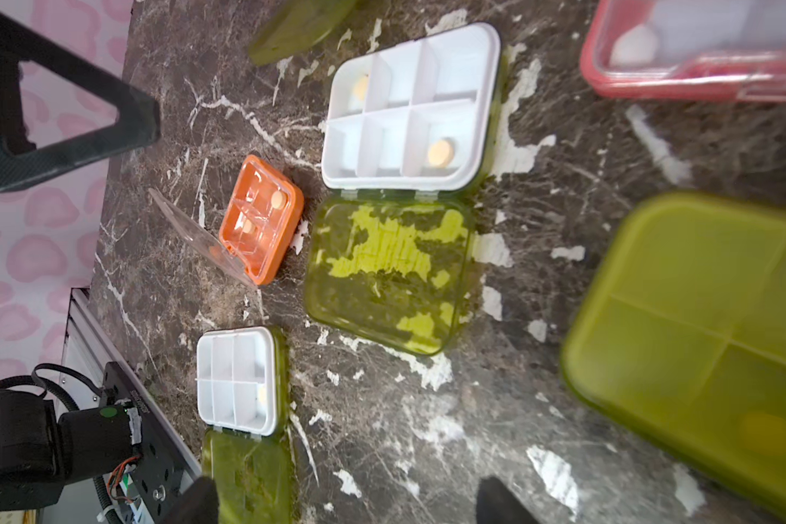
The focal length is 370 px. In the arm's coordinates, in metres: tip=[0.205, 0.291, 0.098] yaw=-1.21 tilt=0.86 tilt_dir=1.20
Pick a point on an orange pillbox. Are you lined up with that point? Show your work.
Orange pillbox: at (259, 221)
Spot straight below the gripper: (479, 422)
Offset right in the picture ~ -0.147 m
Offset up in the picture ~ 0.107 m
Picture right, in the arm's axes = (cos(yaw), sin(yaw)) = (cos(-1.21), sin(-1.21)) = (0.353, -0.936)
Picture up, in the arm's axes = (-sin(yaw), cos(yaw)) = (0.936, 0.353)
Move = offset right * picture right + offset up * picture up = -0.147 * (0.353, -0.936) + 0.107 * (0.936, 0.353) = (0.048, 0.175) m
Target = tip + move = (0.205, 0.291) + (0.048, 0.175) = (0.253, 0.466) m
Distance to move = sqrt(0.048**2 + 0.175**2) = 0.181 m
Lined up (within 0.02 m)? 0.181 >= 0.02, so no
